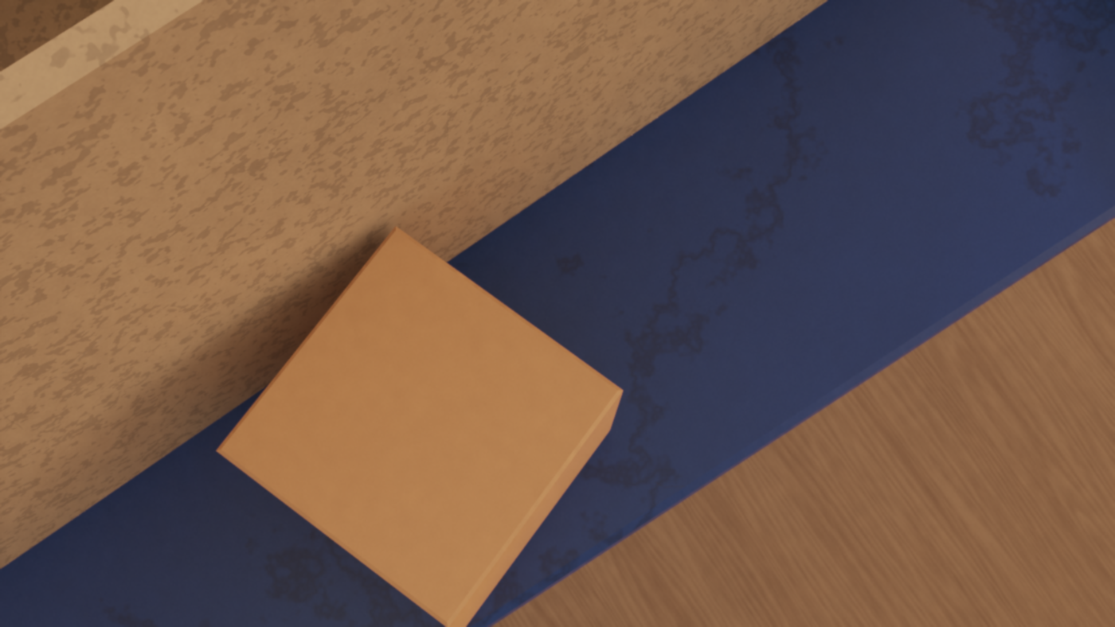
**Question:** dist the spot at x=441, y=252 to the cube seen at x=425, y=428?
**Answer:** 6.9 centimeters.

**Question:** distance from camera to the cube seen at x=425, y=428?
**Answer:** 26.8 centimeters.

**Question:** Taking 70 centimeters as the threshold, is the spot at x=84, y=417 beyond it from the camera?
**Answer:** Nope.

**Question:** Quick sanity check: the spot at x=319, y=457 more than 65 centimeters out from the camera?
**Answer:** Nope.

